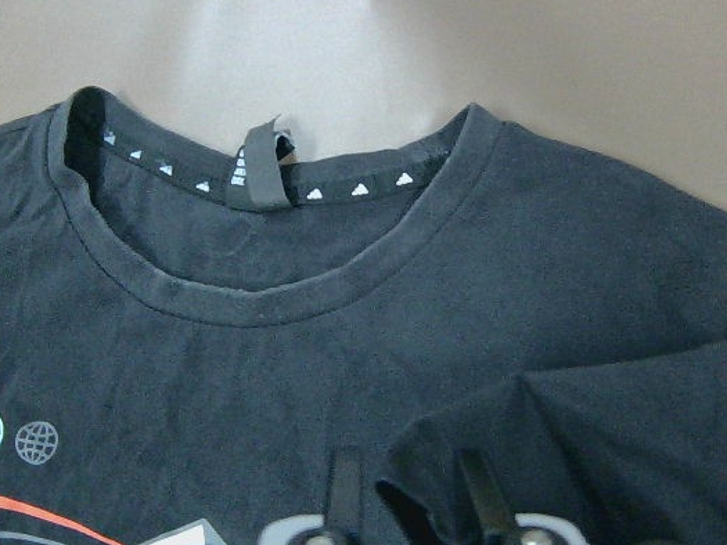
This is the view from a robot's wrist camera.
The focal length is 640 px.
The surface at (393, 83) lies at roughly 29.4 centimetres from the camera.
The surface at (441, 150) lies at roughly 26.6 centimetres from the camera.
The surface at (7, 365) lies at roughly 27.6 centimetres from the camera.
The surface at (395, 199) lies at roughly 26.4 centimetres from the camera.
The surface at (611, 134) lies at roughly 26.4 centimetres from the camera.
